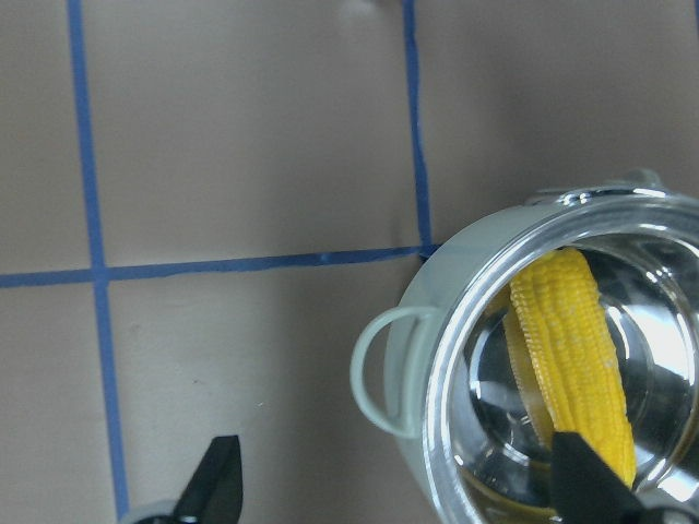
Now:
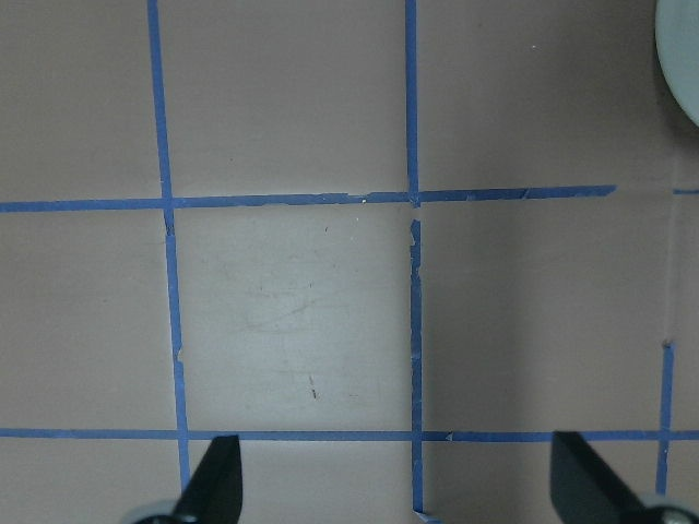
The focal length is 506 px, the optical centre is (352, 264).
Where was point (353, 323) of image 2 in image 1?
out of view
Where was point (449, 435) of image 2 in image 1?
out of view
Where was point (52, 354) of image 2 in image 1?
out of view
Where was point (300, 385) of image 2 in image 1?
out of view
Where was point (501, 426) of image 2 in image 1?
out of view
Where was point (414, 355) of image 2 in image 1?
out of view
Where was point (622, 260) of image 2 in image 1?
out of view
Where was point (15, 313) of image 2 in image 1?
out of view
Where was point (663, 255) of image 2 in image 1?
out of view
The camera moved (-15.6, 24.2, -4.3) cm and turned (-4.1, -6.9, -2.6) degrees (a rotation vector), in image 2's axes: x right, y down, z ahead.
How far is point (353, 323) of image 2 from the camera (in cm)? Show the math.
Same point in image 1: out of view, so can't triangulate
Depth ≈ 49.7 cm
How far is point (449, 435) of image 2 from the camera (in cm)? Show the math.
Same point in image 1: out of view, so can't triangulate
Depth ≈ 50.6 cm
